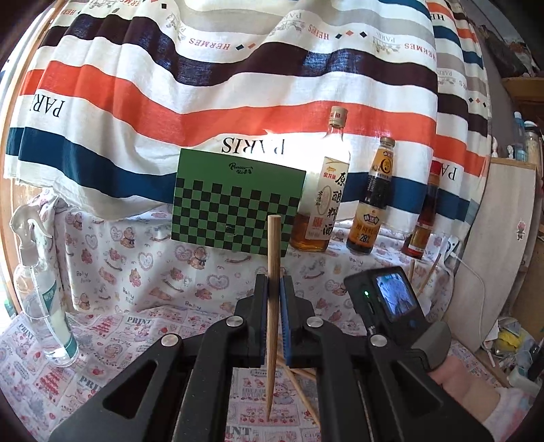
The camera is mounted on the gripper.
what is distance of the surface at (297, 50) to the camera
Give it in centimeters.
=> 27.4 cm.
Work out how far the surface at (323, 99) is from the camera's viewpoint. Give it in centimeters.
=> 32.9 cm.
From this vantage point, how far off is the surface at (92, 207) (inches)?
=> 10.1 in.
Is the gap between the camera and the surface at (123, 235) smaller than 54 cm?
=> Yes.
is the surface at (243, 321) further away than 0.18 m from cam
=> No.
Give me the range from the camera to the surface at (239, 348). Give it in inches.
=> 2.7 in.
